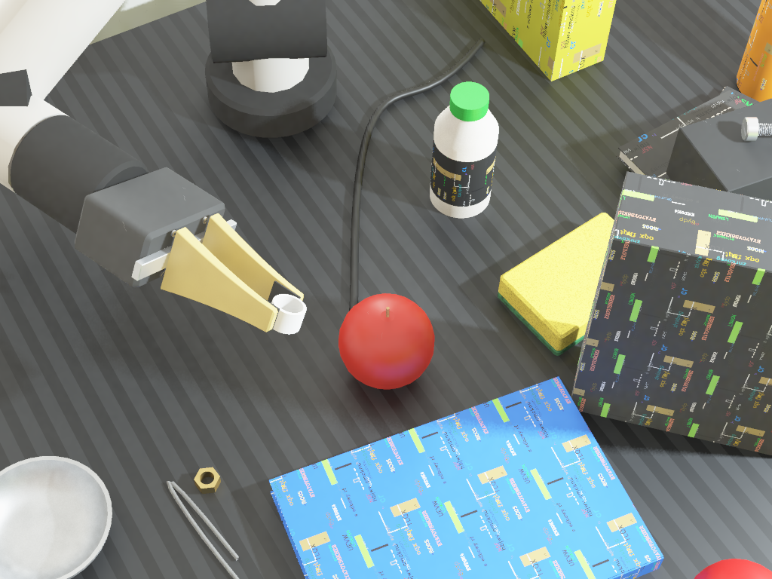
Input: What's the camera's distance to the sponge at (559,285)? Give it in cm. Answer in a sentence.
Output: Relative to the camera, the sponge at (559,285) sits at a depth of 100.0 cm.
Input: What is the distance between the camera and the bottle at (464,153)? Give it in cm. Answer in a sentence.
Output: The distance from the camera to the bottle at (464,153) is 100.8 cm.
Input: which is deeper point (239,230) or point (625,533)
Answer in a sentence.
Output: Of point (239,230) and point (625,533), the one with the larger depth is point (239,230).
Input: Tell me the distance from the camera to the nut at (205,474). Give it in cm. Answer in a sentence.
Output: In camera coordinates, the nut at (205,474) has a depth of 92.3 cm.
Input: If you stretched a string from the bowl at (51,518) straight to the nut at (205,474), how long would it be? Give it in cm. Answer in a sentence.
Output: Between the bowl at (51,518) and the nut at (205,474), the distance is 11.0 cm.
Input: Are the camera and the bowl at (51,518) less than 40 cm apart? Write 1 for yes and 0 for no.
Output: 0
